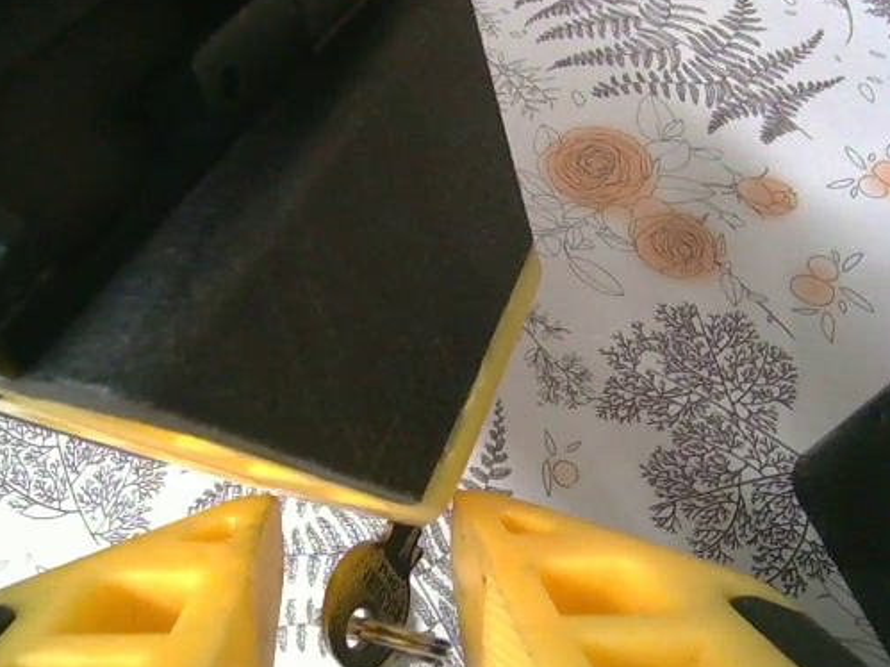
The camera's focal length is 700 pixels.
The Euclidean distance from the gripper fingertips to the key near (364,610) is 1 cm.
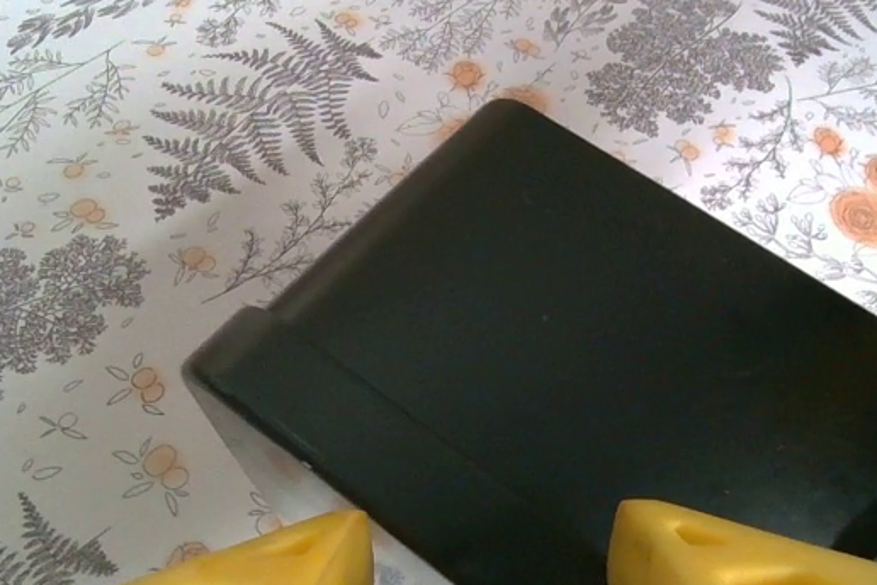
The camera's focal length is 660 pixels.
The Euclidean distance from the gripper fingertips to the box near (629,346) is 4 cm.
